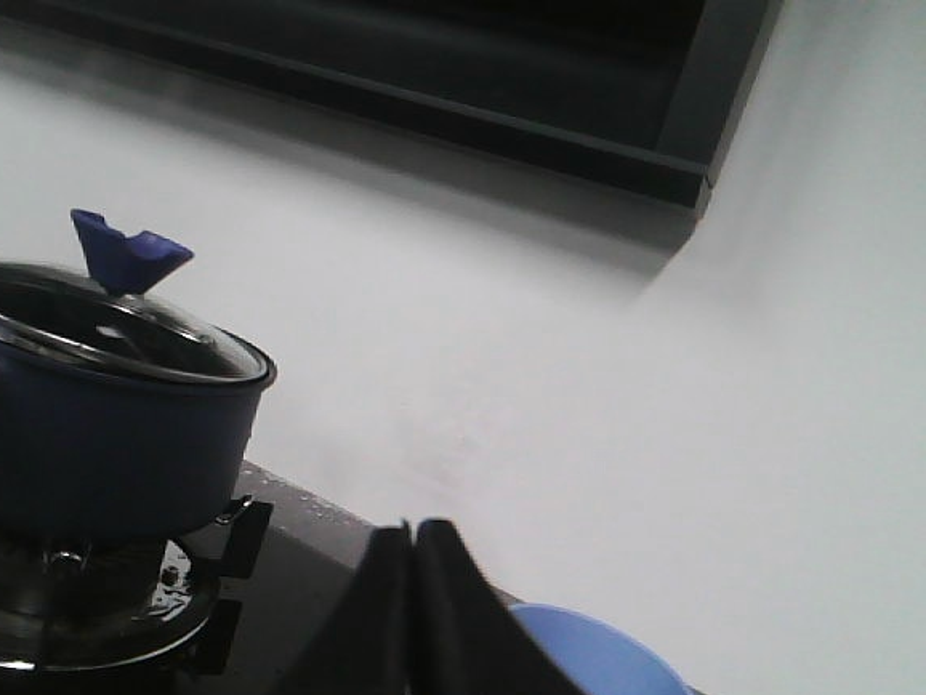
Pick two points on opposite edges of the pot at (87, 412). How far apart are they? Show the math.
Physical span ≈ 14.3 cm
Opposite edges: (27, 533), (123, 236)
Span in the image = sqrt((123 - 27)^2 + (533 - 236)^2) = 312 px
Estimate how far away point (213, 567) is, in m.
0.46
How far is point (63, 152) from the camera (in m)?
0.75
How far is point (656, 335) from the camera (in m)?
0.55
